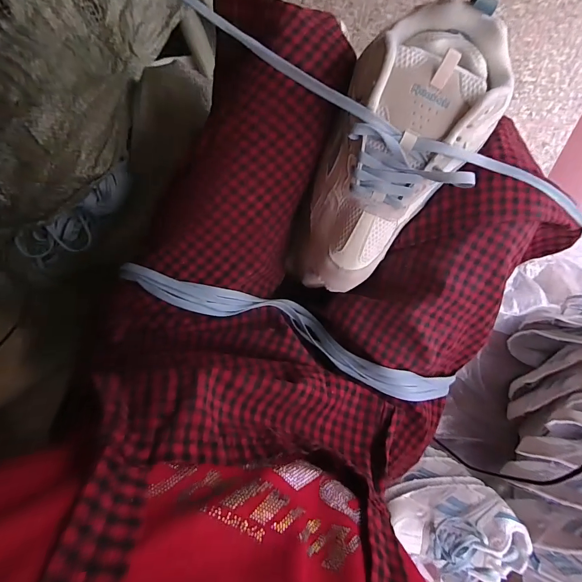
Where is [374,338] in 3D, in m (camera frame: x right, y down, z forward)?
(0.081, 0.046, 0.346)

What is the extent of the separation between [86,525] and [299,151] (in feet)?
0.968

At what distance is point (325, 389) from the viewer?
31.9 centimetres

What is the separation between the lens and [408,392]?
348mm

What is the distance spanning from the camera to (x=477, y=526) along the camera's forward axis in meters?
0.558

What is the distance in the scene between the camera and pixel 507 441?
0.729 meters

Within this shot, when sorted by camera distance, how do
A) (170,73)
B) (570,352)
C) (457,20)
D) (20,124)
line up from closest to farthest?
(457,20) < (20,124) < (170,73) < (570,352)

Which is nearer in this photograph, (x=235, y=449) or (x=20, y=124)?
(x=235, y=449)

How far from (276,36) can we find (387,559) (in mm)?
397

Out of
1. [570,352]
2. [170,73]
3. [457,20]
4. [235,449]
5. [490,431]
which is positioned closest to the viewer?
[235,449]

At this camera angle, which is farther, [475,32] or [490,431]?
[490,431]

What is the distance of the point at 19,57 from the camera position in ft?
1.296

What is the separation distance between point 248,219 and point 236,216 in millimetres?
13

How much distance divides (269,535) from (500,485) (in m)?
0.778

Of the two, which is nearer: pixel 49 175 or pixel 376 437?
pixel 376 437

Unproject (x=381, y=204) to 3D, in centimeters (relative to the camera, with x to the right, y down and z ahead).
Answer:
(7.7, -7.4, 30.6)

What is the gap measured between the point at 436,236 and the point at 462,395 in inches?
21.61

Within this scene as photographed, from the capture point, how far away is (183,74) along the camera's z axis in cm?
43.8

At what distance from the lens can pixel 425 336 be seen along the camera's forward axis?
334 mm

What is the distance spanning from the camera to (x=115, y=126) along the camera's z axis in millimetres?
415

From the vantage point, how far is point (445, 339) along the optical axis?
1.119 feet

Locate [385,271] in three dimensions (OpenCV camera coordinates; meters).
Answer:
(0.093, -0.019, 0.353)

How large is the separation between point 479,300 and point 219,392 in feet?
0.800
